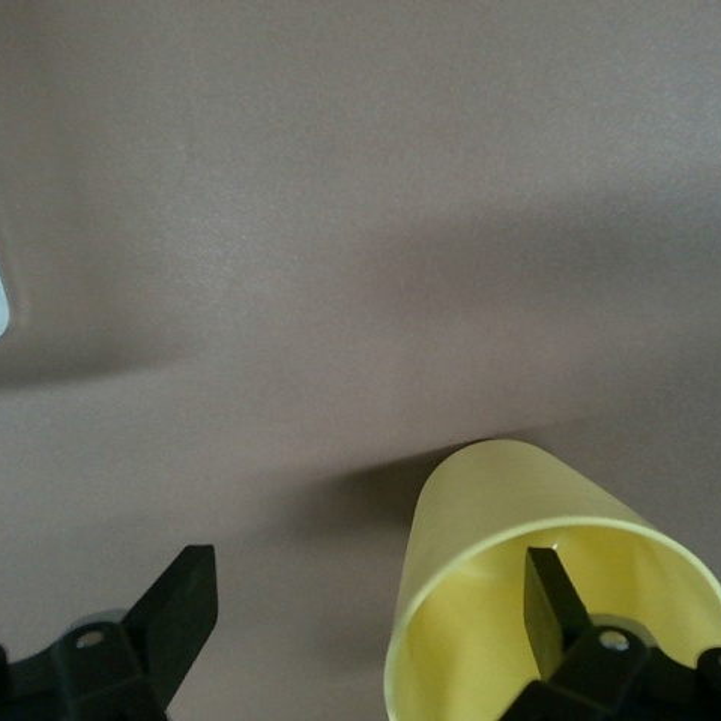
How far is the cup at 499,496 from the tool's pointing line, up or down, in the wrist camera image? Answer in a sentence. Jog 33 millimetres up.
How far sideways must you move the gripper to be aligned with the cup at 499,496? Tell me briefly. Approximately 33 millimetres right.
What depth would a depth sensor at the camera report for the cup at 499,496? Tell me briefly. Depth: 139 millimetres.
